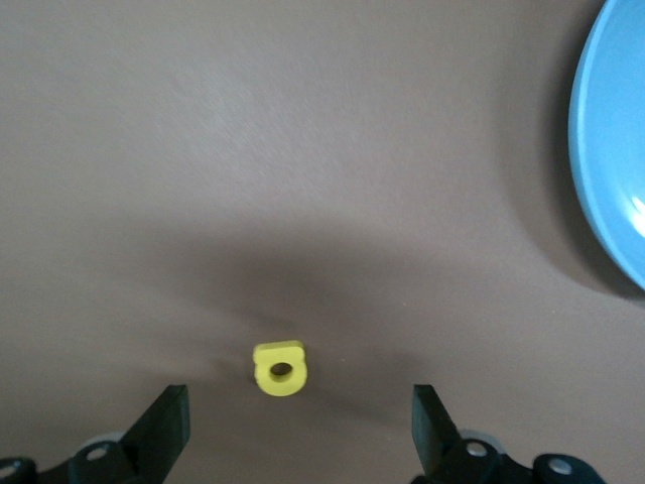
Prompt: Left or right of the claw is the blue plate at (608, 98)? Tell me briefly.
Response: That's right.

Prompt: how far in front of the tool tip is the blue plate at (608, 98), along the approach
Answer in cm. Tell me briefly.
Response: About 3.5cm along the axis.

